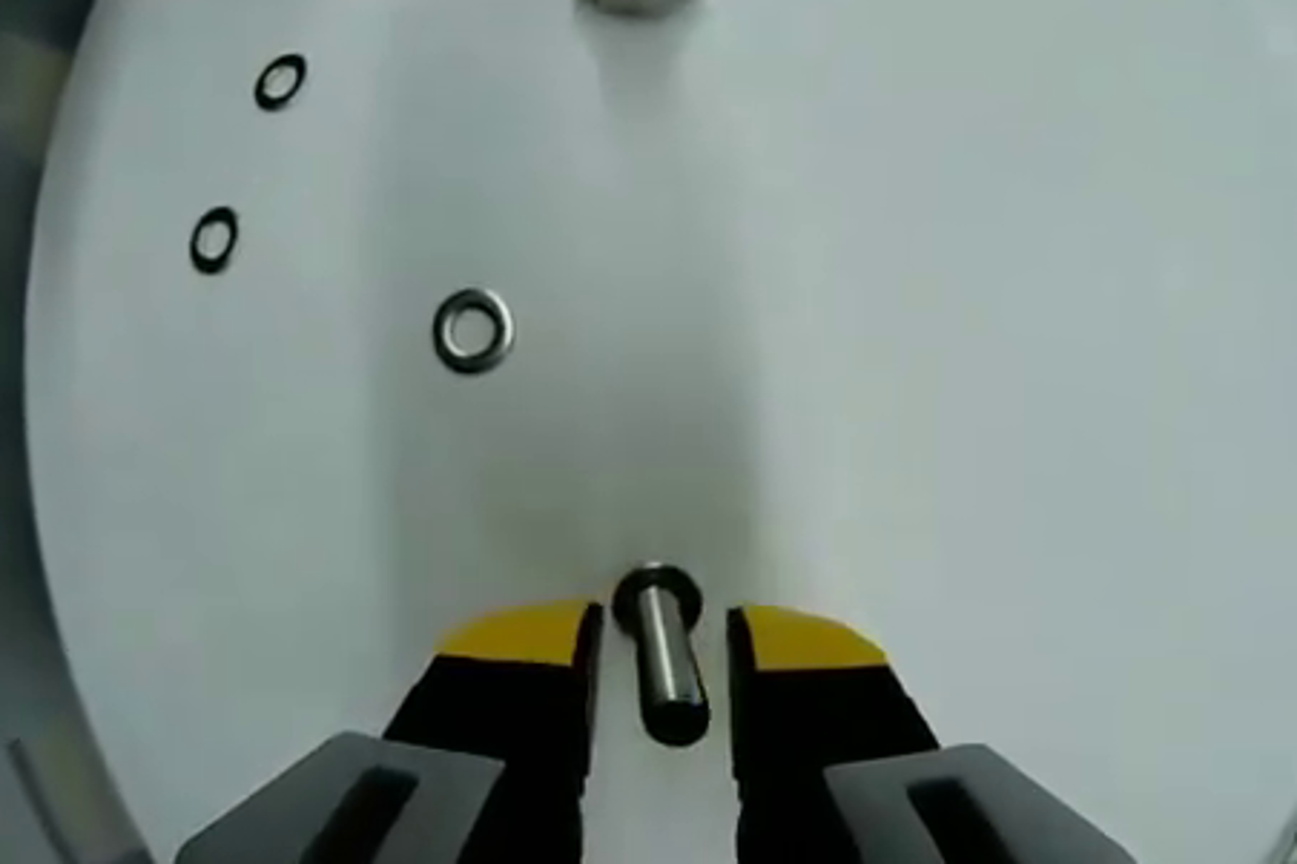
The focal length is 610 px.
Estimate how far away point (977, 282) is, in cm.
14.0
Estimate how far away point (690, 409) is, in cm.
13.4
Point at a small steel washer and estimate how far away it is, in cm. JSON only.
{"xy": [466, 360], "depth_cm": 13.4}
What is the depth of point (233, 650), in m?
0.123
